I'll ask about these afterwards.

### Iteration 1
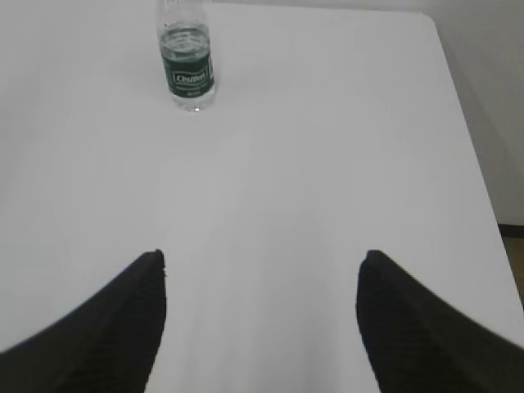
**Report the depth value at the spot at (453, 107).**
533 mm.


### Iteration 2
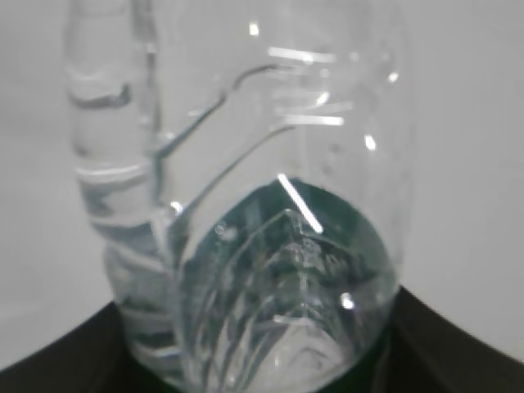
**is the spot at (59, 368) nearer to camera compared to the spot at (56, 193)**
yes

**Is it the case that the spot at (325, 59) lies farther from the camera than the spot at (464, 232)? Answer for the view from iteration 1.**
yes

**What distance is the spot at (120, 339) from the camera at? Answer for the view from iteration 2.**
74 mm or so.


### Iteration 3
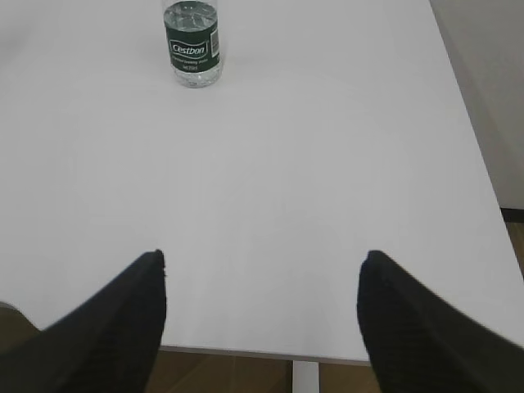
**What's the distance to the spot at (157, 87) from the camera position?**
Roughly 477 mm from the viewpoint.

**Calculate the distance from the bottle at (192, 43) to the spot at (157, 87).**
About 80 mm.

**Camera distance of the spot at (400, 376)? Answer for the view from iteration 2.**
Looks like 74 mm.

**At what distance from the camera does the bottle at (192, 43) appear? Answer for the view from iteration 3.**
Depth: 425 mm.

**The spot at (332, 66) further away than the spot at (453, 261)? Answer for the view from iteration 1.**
yes

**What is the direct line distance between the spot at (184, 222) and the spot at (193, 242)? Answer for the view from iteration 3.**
Straight line: 23 mm.

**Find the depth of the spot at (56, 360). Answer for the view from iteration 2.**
It's roughly 67 mm from the lens.

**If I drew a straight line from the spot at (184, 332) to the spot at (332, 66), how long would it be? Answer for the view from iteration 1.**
My estimate is 410 mm.

